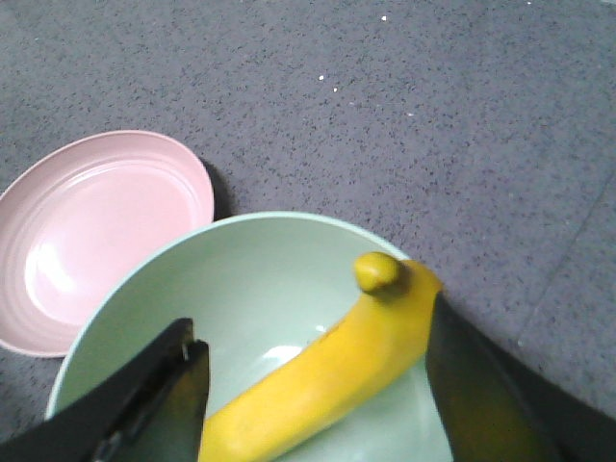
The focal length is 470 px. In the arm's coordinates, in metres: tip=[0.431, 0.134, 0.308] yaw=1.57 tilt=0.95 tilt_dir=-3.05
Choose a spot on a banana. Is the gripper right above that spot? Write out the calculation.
Banana: pixel (337, 371)
Going straight down, the gripper lands at: (363, 454)
Gap right in the picture ≈ -0.006 m
Gap up in the picture ≈ 0.027 m
Picture right, in the arm's axes = (cos(yaw), sin(yaw)) = (cos(1.57), sin(1.57)) = (0.001, 1.000)
Picture up, in the arm's axes = (-sin(yaw), cos(yaw)) = (-1.000, 0.001)
Move = gap right × picture right + gap up × picture up = -0.006 × (0.001, 1.000) + 0.027 × (-1.000, 0.001) = (-0.027, -0.006) m
Goal = tip + move = (0.431, 0.134) + (-0.027, -0.006) = (0.404, 0.128) m
Distance to move = √((-0.027)² + (-0.006)²) = 0.028 m
Lined up (within 0.02 m)? 0.028 ≥ 0.02, so no
